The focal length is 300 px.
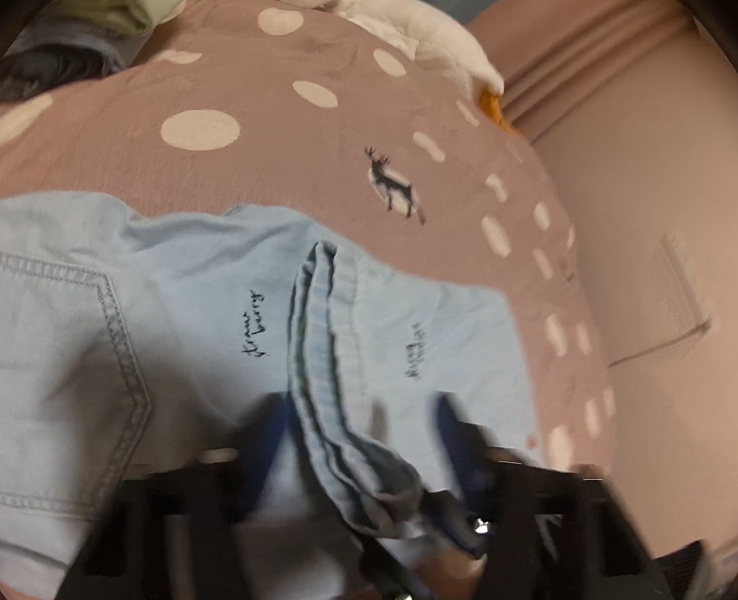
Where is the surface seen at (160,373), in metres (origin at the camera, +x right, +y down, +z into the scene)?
(-0.080, 0.027, 0.092)

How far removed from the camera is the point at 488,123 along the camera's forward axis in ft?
1.88

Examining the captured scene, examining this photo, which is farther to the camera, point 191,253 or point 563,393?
point 563,393

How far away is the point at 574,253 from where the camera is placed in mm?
789

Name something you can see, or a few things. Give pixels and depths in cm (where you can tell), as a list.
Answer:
- spotted bedspread (268,149): 22.1 cm
- white plush goose (414,32)

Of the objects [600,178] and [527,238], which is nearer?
[527,238]

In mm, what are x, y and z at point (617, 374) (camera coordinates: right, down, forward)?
(1011, 276, 868)

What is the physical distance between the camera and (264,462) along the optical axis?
0.268 feet

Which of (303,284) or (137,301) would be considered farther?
(303,284)

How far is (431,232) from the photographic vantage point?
0.31 meters

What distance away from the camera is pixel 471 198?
1.425 ft

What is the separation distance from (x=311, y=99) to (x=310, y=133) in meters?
0.09

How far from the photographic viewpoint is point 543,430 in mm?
269

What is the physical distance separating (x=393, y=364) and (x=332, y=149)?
0.732 feet

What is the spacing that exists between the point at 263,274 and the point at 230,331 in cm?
3.3

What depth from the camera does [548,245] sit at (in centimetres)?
62.9

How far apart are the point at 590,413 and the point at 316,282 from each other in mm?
531

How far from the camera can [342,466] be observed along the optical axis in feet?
0.40
